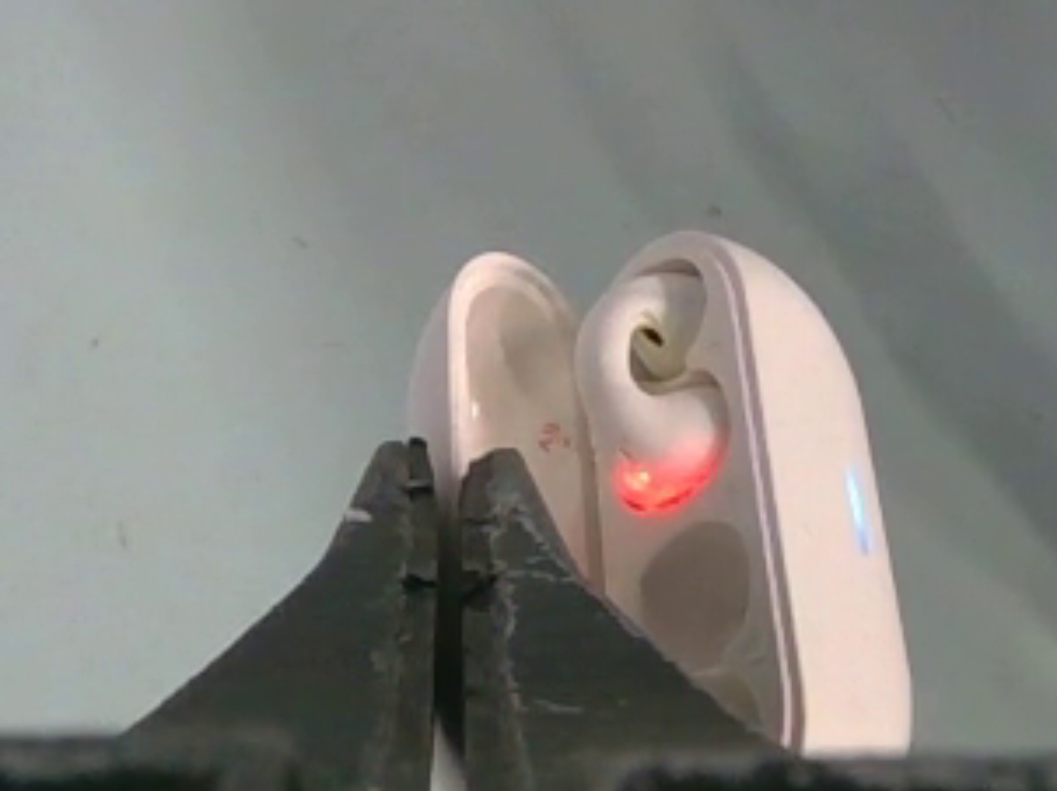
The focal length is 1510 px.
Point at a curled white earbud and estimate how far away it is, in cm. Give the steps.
Pixel: (656, 400)
Opposite edges: (589, 404), (714, 383)
Apparent span = √((714 - 589)² + (404 - 383)²) = 127 px
Real span ≈ 1.3 cm
Depth = focal length × real span / apparent span = 1510 × 1.3 / 127 = 15.5 cm
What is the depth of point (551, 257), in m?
0.52
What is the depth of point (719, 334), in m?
0.14
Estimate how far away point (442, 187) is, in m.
0.53
